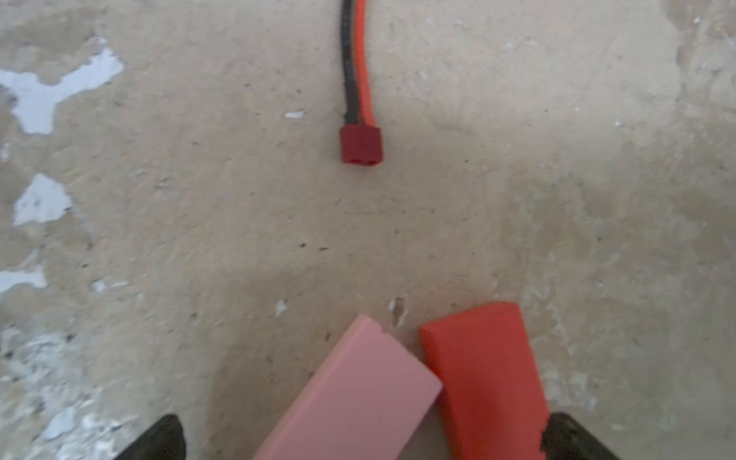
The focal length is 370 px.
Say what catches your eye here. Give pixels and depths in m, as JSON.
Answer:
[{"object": "red plug", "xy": [361, 145], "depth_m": 0.119}, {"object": "red bar", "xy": [488, 423], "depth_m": 0.109}, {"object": "pink bar", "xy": [333, 441], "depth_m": 0.101}]

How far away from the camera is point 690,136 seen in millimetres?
156

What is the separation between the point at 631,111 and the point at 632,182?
0.03 m

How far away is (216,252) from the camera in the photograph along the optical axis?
0.379ft

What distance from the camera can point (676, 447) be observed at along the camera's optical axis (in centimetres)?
13.6

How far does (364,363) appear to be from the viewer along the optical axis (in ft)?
0.34

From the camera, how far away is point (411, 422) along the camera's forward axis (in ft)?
0.35

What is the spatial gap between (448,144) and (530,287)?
0.183ft

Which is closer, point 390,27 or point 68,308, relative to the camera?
point 68,308

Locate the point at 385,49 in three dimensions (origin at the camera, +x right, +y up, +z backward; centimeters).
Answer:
(0.6, 6.1, -13.5)

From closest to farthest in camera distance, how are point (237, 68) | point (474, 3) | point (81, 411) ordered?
point (81, 411) → point (237, 68) → point (474, 3)

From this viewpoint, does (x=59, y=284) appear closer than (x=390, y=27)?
Yes

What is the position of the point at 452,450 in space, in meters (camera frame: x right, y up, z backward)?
(0.026, -0.063, -0.116)

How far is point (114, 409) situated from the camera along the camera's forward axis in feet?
0.34

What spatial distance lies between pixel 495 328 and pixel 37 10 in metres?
0.17

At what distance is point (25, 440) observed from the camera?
100 mm

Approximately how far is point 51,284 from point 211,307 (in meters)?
0.04

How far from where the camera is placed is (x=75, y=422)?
0.10 meters
